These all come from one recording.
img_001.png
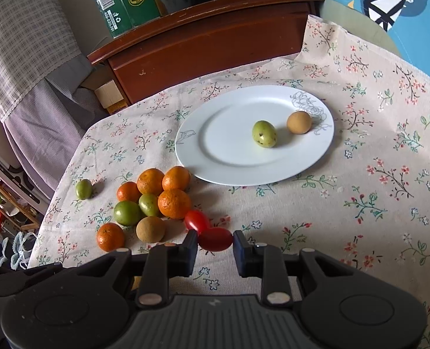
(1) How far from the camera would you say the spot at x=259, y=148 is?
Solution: 250 mm
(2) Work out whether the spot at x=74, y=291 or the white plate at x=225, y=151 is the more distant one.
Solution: the white plate at x=225, y=151
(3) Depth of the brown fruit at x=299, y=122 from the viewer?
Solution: 231 mm
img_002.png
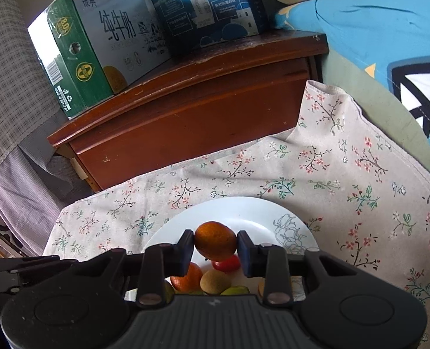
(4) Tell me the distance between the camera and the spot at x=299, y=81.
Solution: 289 mm
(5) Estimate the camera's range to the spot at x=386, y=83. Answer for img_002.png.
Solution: 140 mm
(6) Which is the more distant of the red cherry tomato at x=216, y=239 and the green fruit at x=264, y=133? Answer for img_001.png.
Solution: the green fruit
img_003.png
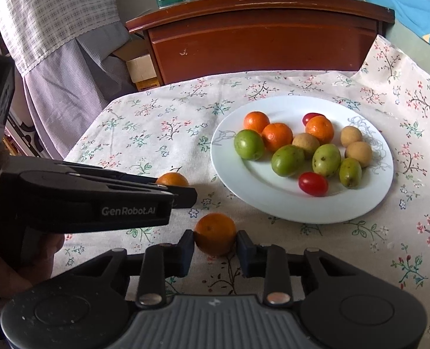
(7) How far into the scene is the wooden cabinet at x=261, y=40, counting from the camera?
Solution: 327 mm
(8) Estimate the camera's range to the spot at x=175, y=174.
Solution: 197 mm
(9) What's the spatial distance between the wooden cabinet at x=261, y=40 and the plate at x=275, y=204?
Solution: 305 mm
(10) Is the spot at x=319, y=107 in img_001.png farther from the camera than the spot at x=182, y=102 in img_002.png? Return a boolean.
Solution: false
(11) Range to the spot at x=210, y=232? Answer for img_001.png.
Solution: 140 mm
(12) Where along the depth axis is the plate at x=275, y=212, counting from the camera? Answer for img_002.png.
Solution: 236 mm
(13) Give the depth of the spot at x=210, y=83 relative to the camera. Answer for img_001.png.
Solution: 397 mm
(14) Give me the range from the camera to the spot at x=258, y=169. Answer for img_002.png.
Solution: 320 mm
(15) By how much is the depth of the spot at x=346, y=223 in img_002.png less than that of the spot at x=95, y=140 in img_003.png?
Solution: 135 mm
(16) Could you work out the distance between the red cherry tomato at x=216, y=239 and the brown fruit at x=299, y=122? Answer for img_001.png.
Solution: 169 mm
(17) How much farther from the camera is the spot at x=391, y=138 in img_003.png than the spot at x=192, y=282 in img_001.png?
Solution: 50 mm
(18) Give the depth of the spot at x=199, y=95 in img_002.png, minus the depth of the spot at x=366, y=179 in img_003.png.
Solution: 129 mm
